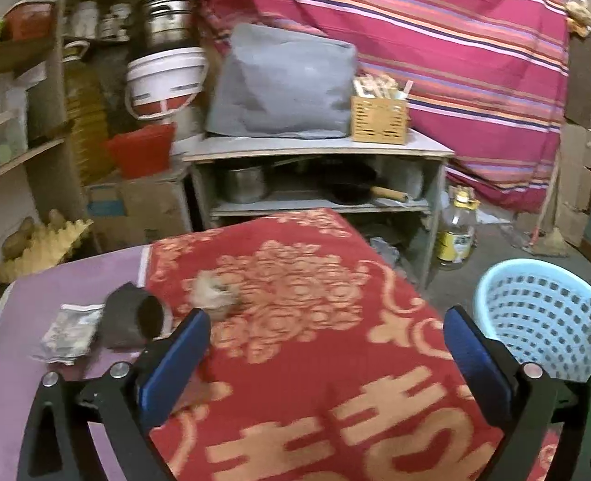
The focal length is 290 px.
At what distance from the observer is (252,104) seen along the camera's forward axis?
0.81 m

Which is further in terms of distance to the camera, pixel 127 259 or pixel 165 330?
pixel 127 259

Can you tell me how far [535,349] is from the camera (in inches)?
13.52

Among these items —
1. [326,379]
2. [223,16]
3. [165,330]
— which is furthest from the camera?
[223,16]

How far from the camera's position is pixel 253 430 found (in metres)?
0.20

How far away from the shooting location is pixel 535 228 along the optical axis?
3.784ft

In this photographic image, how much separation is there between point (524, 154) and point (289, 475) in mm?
1570

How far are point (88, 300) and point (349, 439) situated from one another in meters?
0.39

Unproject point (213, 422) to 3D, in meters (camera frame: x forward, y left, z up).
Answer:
(0.210, 0.077, -0.160)

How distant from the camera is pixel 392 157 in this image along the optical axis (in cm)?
87.2

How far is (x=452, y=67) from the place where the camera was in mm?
872

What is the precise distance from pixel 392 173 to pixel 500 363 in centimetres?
90.4

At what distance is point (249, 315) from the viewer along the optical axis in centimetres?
32.5

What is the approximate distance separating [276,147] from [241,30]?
42.5 cm

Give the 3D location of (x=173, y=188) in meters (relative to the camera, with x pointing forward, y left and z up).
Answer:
(0.668, 0.309, 0.128)

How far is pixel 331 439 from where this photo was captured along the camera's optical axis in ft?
0.63

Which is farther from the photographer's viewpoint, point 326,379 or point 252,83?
point 252,83
